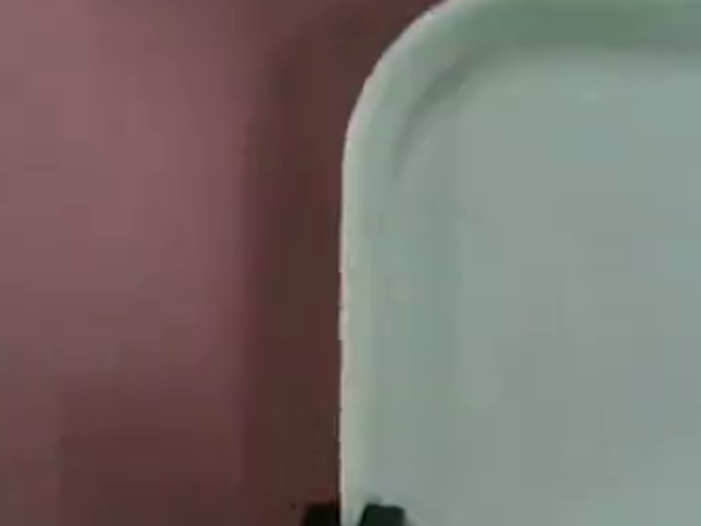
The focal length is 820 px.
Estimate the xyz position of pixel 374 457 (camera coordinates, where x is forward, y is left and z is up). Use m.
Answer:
(0.150, -0.005, -0.036)

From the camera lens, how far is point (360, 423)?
5.89 inches

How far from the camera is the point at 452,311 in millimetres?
151

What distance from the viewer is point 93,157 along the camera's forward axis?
0.502 feet

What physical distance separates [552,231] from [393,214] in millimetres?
30

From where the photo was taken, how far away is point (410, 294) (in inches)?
5.92

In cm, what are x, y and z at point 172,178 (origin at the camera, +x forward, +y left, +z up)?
(15.4, 3.3, 1.5)

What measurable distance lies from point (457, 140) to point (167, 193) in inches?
2.13

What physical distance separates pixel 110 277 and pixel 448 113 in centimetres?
7.0

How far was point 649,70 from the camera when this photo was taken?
0.146 metres

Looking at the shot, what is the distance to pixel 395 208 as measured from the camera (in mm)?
148

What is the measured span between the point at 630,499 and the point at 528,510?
0.020 meters

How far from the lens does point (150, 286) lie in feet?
0.513

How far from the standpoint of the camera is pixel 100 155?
6.02 inches

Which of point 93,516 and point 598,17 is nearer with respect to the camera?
point 598,17

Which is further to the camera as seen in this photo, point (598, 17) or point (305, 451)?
point (305, 451)

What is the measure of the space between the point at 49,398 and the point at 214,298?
37 mm

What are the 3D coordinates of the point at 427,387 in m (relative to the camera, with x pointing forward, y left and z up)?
(0.152, -0.014, -0.023)

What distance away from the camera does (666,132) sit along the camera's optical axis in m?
0.148

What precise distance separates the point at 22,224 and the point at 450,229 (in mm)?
79
